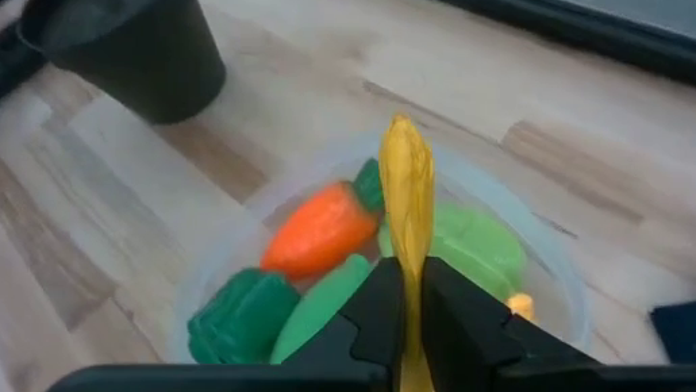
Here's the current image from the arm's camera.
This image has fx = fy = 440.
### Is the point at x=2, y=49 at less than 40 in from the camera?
Yes.

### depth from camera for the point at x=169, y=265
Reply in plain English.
Roughly 11.6 in from the viewpoint.

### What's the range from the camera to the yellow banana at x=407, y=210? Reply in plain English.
About 4.1 in.

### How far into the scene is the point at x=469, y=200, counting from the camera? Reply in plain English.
About 10.1 in.

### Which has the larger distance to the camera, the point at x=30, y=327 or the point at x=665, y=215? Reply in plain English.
The point at x=30, y=327 is the more distant one.

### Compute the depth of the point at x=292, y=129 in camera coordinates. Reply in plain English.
12.9 in.

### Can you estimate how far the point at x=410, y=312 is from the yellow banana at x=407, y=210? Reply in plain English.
Looks like 0.9 in.

